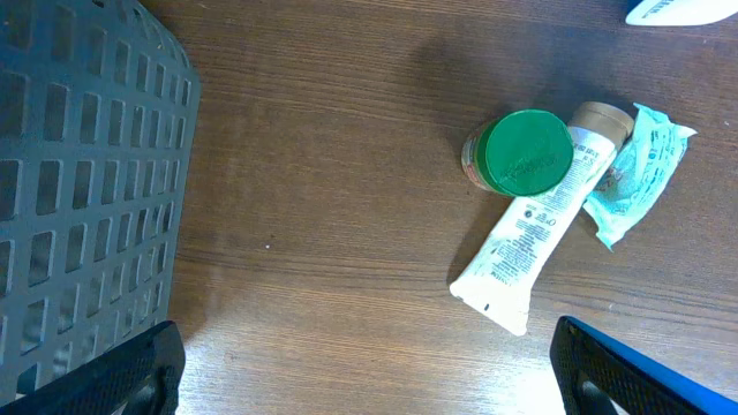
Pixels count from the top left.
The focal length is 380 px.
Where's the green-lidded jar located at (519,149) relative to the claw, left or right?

Right

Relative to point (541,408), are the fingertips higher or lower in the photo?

Higher

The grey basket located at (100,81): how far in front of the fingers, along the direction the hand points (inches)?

6 inches

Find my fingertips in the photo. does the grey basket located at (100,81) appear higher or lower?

Higher

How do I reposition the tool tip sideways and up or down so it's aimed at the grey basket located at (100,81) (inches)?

Left by 6 inches and up by 2 inches

